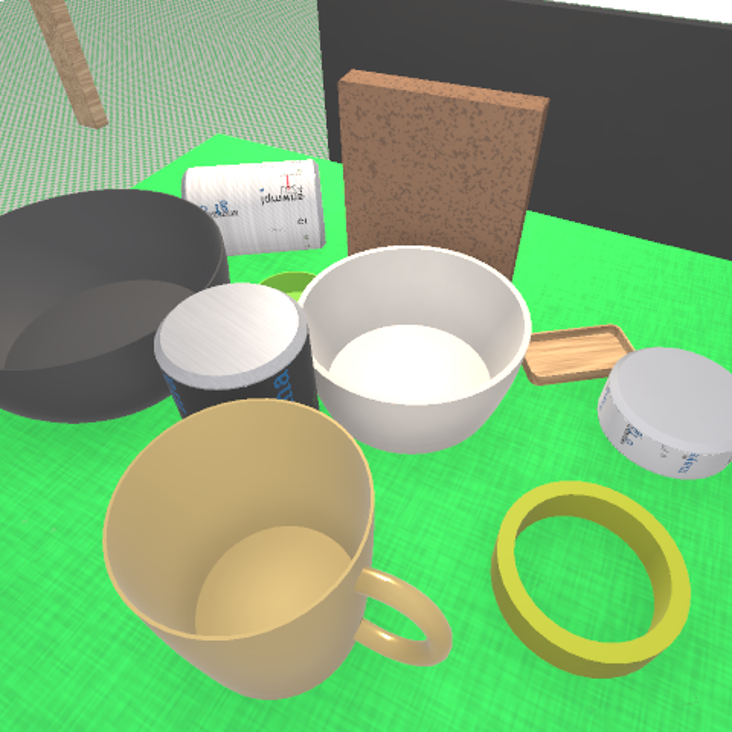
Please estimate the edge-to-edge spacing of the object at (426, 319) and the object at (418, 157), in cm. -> 0.6 centimeters.
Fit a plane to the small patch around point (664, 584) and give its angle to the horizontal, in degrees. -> 89 deg.
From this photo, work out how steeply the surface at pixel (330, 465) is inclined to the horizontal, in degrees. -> 87 deg.
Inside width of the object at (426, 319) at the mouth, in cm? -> 13.8 centimeters.
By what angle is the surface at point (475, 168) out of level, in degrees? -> 90 deg.
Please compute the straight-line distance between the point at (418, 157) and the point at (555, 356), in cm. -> 17.0 centimeters.
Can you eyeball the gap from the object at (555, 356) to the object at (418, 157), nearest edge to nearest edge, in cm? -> 2.2 centimeters.
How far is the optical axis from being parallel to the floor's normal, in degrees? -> 43 deg.
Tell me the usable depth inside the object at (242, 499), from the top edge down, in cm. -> 10.2 centimeters.
